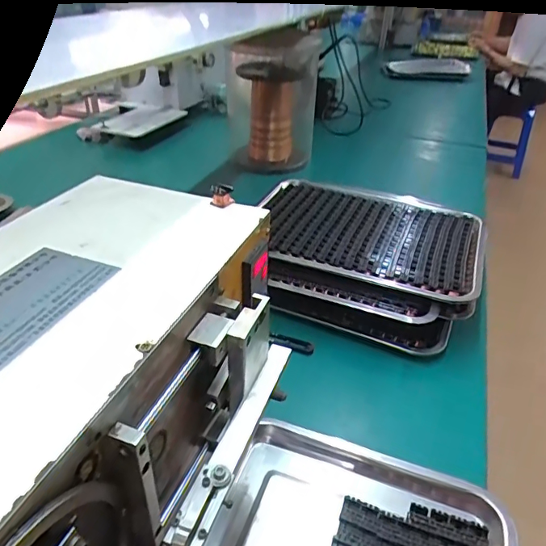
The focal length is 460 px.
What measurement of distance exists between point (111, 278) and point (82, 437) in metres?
0.141

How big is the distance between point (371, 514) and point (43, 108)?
1493 millimetres

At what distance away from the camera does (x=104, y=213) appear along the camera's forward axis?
17.68 inches

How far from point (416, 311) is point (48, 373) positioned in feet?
1.551

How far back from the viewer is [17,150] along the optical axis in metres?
1.305

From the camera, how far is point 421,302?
0.640 metres

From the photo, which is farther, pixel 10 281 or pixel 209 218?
pixel 209 218

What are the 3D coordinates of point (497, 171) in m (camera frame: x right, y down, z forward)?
(1.138, -0.515, 2.343)

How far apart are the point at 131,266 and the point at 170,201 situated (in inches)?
4.98

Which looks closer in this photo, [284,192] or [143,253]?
[143,253]

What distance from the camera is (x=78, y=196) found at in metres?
0.476

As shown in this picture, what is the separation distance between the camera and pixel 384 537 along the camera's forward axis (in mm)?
429

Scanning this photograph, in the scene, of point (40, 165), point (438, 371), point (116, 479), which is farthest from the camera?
point (40, 165)

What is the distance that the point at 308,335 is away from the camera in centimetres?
67.0

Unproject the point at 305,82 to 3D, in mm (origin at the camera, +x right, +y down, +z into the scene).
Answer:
(85, -492, 1194)

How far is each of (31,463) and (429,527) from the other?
366 millimetres

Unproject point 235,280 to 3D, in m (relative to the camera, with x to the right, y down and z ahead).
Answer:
(-0.034, 0.007, 0.417)

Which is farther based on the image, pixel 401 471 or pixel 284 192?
pixel 284 192

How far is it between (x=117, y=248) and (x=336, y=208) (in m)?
0.541

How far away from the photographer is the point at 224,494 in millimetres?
320

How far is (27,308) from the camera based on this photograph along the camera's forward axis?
1.090 ft

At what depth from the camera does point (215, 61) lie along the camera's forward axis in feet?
4.838

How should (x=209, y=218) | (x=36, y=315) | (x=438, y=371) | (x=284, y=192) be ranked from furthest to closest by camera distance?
(x=284, y=192) > (x=438, y=371) > (x=209, y=218) > (x=36, y=315)
